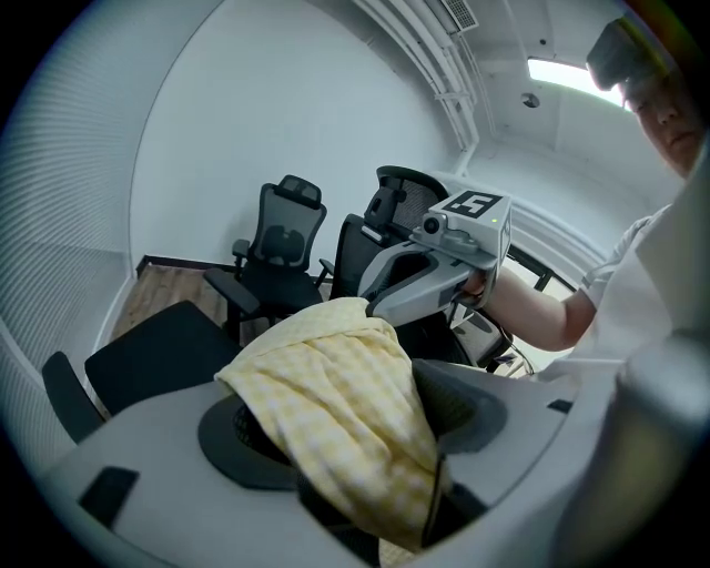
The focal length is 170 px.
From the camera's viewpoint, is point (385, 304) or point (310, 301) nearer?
point (385, 304)

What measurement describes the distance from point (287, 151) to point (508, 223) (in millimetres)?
1609

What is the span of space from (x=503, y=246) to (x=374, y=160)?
77.08 inches

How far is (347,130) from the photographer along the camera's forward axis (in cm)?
126.3

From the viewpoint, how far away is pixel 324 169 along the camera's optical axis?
1389mm

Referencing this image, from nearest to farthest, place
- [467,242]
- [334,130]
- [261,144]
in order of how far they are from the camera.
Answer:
[467,242] → [261,144] → [334,130]

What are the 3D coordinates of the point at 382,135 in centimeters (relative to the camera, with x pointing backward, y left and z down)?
(-145.6, -27.4, -158.7)

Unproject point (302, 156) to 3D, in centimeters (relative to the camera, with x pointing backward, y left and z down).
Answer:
(-121.8, 47.4, -109.5)

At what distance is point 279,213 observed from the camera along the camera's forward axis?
108.9cm

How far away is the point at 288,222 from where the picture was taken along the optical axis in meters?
1.148

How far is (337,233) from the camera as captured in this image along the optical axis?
188.1 cm

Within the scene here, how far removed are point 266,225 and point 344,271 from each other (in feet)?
2.477

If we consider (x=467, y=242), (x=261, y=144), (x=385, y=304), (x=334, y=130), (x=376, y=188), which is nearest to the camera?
(x=385, y=304)

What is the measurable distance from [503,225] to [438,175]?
8.141ft

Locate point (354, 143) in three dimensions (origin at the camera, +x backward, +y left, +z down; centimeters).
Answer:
(-137.9, 2.3, -137.9)

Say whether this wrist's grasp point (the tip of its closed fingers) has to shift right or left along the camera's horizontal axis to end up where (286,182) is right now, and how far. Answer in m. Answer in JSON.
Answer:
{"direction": "left", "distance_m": 0.498}

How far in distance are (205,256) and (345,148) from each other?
5.421 ft

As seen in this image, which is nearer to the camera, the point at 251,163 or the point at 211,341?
the point at 211,341

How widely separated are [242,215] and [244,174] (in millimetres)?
344

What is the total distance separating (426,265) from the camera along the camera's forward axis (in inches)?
6.32

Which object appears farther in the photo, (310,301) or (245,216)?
(245,216)

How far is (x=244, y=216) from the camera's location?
1.234 meters

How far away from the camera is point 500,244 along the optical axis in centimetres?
12.5

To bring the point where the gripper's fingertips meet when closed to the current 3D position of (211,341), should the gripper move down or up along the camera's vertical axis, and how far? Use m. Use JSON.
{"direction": "down", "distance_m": 0.163}

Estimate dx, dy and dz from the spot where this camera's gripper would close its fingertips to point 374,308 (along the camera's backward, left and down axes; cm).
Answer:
(-0.9, -0.5, -3.4)

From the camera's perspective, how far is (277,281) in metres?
1.053

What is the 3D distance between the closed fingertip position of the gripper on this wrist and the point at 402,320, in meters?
0.039
